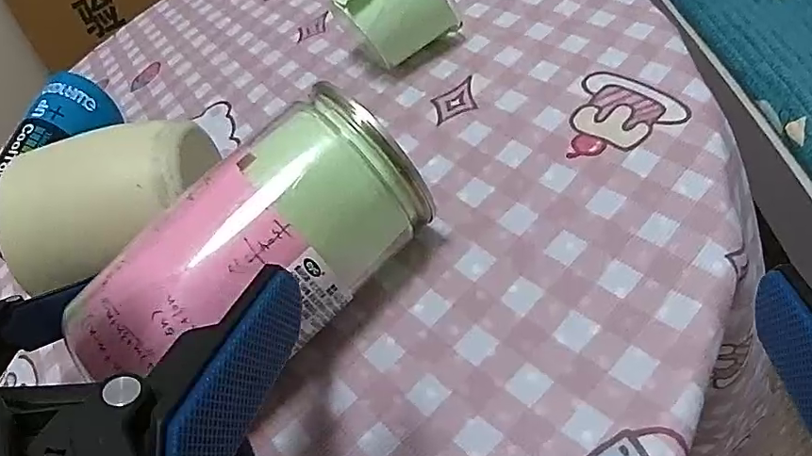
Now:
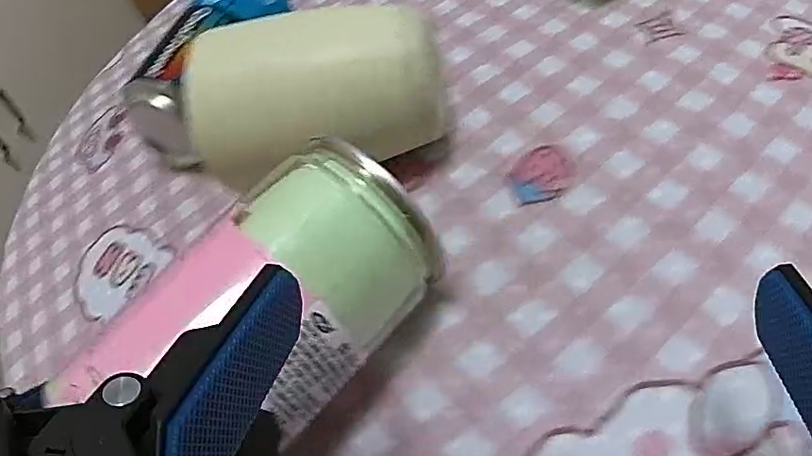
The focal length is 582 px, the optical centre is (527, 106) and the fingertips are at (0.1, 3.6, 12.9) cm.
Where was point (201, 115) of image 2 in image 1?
[6, 240]
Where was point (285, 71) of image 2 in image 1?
[68, 195]
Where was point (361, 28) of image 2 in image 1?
[126, 149]
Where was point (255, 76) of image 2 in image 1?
[46, 201]
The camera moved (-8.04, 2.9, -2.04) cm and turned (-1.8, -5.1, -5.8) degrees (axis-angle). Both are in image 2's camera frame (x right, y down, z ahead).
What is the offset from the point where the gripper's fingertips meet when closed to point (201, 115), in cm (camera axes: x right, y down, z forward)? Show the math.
Match in image 1: (6, 240)
Lens distortion: too large to triangulate
Depth ≈ 21.4 cm
Right of the camera ≈ -13.6 cm
Down from the camera ≈ 0.4 cm
From the fingertips = (right, down, depth) − fingertips = (-13.6, 0.4, 21.4) − (0.1, 3.6, 12.9) = (-13.7, -3.2, 8.5) cm
Between the fingers? no
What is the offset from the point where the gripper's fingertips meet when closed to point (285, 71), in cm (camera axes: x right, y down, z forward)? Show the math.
Match in image 1: (68, 195)
Lens distortion: too large to triangulate
Depth ≈ 21.9 cm
Right of the camera ≈ -9.7 cm
Down from the camera ≈ -1.4 cm
From the fingertips = (right, down, depth) − fingertips = (-9.7, -1.4, 21.9) − (0.1, 3.6, 12.9) = (-9.8, -5.0, 9.0) cm
Between the fingers? no
